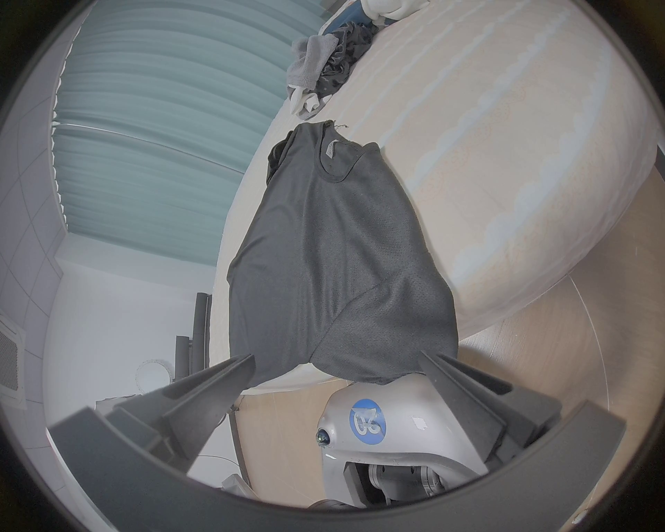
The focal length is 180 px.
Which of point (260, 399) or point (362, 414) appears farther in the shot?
point (260, 399)

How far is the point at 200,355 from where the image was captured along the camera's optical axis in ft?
5.880

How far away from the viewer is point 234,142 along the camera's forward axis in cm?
126.9

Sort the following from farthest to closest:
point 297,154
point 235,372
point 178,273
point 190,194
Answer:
point 178,273 > point 190,194 > point 297,154 > point 235,372

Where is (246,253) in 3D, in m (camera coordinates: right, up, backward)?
(-0.252, 0.037, -0.497)

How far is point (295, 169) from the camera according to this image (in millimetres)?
340

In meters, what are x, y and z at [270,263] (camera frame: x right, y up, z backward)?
(-0.120, 0.006, -0.339)

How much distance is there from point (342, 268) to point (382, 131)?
165mm

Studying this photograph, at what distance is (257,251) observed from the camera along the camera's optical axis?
16.42 inches

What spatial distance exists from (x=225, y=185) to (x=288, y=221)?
1.785m

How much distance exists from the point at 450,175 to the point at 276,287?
0.281 metres

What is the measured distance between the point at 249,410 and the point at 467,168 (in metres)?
2.234

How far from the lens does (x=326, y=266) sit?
0.660ft

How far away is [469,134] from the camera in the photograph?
98 millimetres

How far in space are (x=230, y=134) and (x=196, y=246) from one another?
154.5 cm

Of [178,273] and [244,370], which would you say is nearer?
[244,370]

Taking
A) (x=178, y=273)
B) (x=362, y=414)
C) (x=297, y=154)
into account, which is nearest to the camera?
(x=362, y=414)

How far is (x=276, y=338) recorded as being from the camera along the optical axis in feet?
0.892

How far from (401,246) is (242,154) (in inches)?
72.04

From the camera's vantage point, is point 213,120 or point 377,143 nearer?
point 377,143

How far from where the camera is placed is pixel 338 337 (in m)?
0.168

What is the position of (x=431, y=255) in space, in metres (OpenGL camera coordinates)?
(0.070, 0.008, -0.117)

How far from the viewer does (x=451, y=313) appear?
10.7cm
